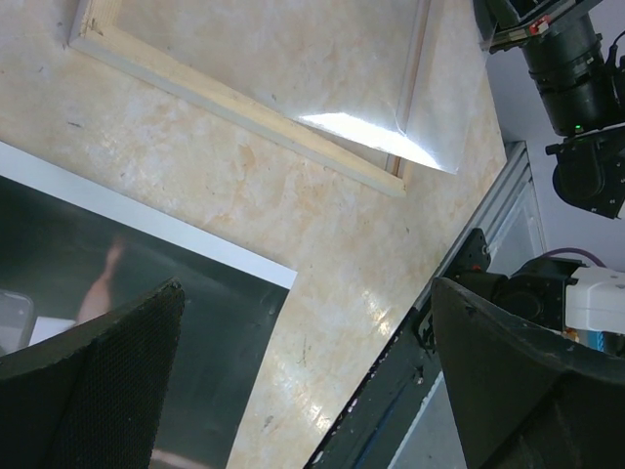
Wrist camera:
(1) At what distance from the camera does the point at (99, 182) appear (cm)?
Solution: 26.1 centimetres
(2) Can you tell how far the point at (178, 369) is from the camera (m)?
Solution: 0.305 metres
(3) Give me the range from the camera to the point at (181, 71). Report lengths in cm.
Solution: 28.3 centimetres
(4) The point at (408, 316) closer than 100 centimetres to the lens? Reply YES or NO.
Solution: YES
